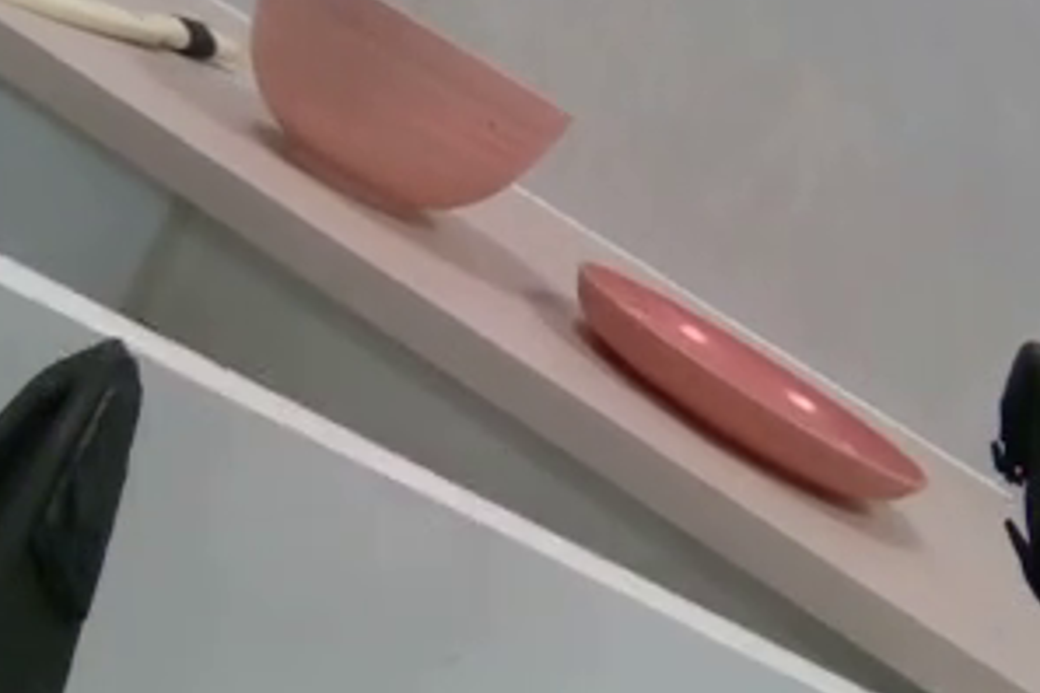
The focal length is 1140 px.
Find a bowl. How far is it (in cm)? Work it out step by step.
Position in the image: (411, 124)
Edges: (253, 31), (512, 184)
Span in the image = √((512 − 253)² + (184 − 31)²) = 301 px
Actual span ≈ 12.3 cm
Distance = focal length × actual span / span in the image = 1140 × 12.3 / 301 = 46.6 cm
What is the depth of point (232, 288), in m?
0.392
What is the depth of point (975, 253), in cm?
85.1
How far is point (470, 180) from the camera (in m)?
0.447
